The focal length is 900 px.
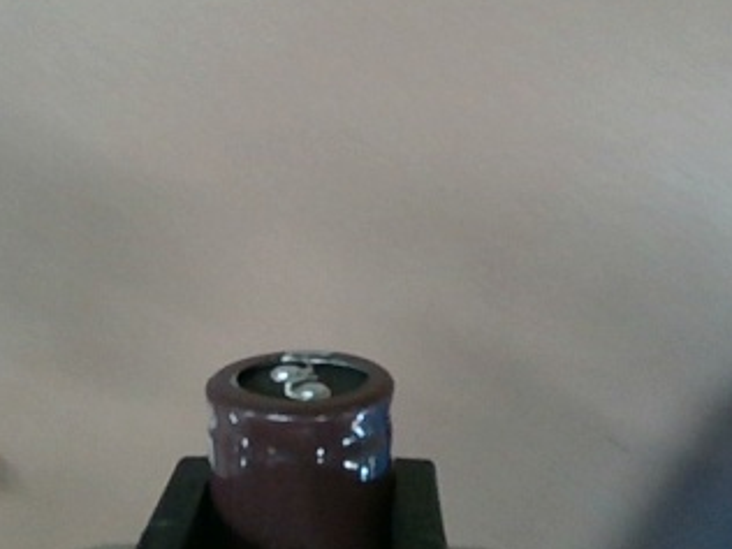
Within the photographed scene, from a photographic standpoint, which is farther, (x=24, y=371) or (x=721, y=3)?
(x=24, y=371)

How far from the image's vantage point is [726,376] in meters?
0.269

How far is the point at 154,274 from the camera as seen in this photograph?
259mm

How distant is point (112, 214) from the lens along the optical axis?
0.834 ft

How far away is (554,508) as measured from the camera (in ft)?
0.917

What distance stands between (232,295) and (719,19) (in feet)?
0.513

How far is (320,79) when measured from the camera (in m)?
0.245

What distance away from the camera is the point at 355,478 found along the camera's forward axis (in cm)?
14.0

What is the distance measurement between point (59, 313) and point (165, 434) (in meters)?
0.048

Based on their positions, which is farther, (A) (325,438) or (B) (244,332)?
(B) (244,332)

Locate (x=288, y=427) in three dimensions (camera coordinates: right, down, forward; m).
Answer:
(-0.012, 0.022, 0.135)

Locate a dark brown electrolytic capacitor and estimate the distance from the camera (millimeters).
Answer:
(299, 448), 136 millimeters

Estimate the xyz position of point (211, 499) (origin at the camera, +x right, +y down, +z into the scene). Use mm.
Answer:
(-25, 36, 149)

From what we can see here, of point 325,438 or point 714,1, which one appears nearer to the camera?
point 325,438

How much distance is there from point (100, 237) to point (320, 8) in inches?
3.55

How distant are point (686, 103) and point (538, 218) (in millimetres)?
52

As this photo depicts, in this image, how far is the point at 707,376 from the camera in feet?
0.882

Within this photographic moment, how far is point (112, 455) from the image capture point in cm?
27.3
